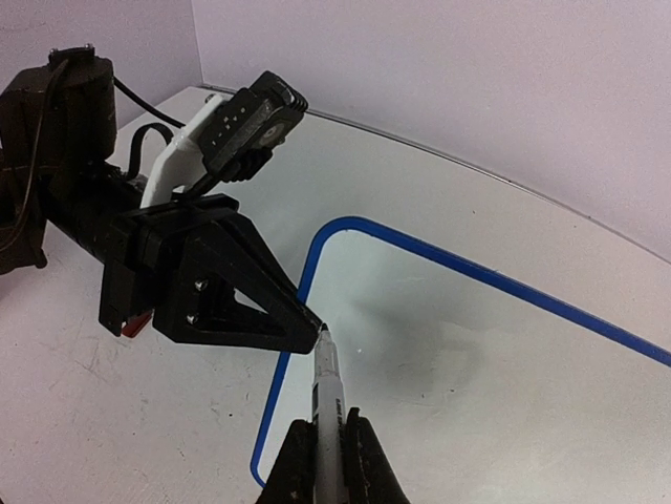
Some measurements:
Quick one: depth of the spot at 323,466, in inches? Roughly 3.0in from the viewpoint.
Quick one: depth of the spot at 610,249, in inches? Roughly 16.5in from the viewpoint.
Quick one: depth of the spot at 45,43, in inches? Roughly 15.6in from the viewpoint.
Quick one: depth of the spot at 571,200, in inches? Roughly 19.4in from the viewpoint.
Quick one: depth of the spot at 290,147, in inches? Roughly 21.3in from the viewpoint.
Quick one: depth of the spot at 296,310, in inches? Roughly 6.9in from the viewpoint.
